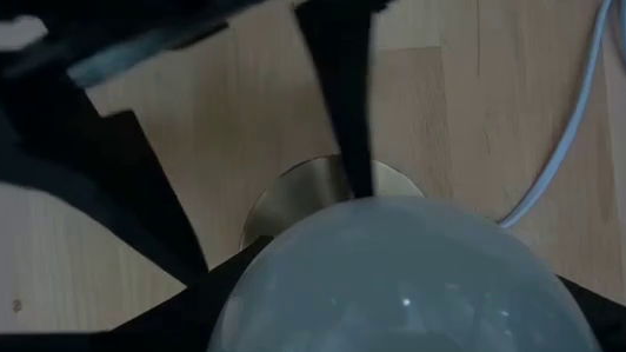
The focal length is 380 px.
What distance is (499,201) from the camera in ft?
0.599

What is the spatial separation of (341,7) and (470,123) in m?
0.116

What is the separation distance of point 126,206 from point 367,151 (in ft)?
0.236

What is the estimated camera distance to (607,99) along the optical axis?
0.602ft

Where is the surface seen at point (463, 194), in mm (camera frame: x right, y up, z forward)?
(74, -9, 183)

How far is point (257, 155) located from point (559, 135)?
15.1cm

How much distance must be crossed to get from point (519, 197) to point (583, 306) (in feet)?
0.432

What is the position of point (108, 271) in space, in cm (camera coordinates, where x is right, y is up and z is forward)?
(-9.8, -4.6, 18.6)

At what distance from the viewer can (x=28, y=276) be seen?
188 millimetres

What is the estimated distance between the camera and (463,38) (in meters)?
0.188

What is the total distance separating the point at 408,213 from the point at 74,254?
18.2 cm

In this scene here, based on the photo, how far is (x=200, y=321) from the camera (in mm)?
61

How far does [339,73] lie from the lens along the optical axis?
0.101 m

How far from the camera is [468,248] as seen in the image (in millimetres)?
59

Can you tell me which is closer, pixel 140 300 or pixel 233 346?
pixel 233 346

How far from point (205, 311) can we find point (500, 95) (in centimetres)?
17.7

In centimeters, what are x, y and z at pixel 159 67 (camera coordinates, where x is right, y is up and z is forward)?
(-7.5, 5.3, 19.2)

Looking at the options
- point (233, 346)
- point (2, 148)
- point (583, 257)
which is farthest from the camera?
point (583, 257)

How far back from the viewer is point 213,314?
6.4cm

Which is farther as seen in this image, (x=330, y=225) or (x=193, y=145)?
(x=193, y=145)

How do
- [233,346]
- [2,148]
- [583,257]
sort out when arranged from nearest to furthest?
[233,346] → [2,148] → [583,257]

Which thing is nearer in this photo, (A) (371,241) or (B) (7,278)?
(A) (371,241)

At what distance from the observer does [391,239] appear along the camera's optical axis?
0.061 m
